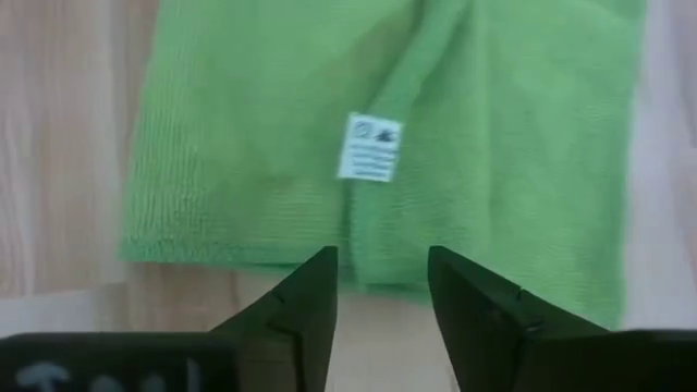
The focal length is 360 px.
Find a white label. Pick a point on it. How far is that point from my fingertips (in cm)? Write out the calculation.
Where the fingertips would meet: pixel (383, 258), depth ≈ 10.9 cm
White label: pixel (370, 147), depth ≈ 13.0 cm
Ahead = object depth − fingertip depth = 13.0 − 10.9 = 2.1 cm
Right of the fingertips ≈ -0.3 cm
Down from the fingertips ≈ -3.7 cm
Total distance = √(ahead² + right² + down²) = √(2.1² + (-0.3)² + (-3.7)²) = 4.3 cm
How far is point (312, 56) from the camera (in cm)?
13.6
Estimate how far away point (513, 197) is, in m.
0.149
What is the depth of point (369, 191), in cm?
13.0
